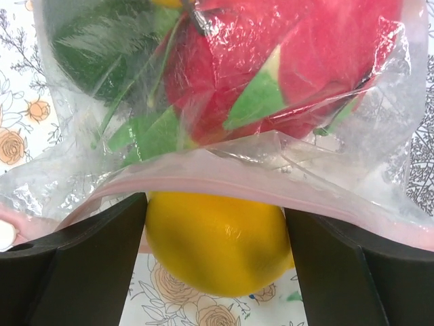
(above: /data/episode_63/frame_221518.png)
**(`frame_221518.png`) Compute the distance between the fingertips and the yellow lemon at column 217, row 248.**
1.3 inches

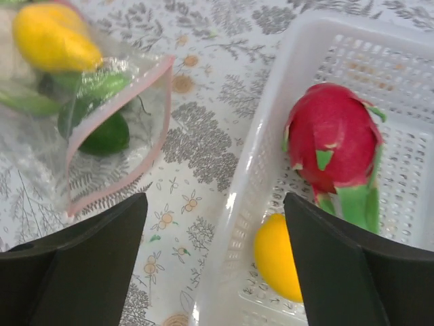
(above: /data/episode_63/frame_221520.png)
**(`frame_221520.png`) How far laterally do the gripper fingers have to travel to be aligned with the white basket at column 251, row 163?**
Right: 1.3 inches

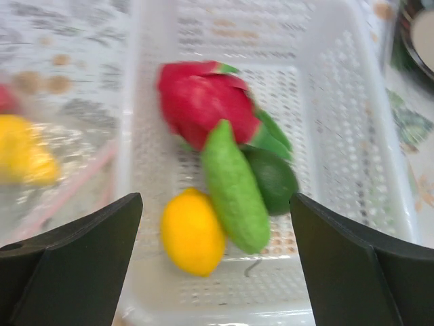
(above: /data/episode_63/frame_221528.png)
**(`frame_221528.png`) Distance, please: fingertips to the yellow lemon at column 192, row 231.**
4.7 inches

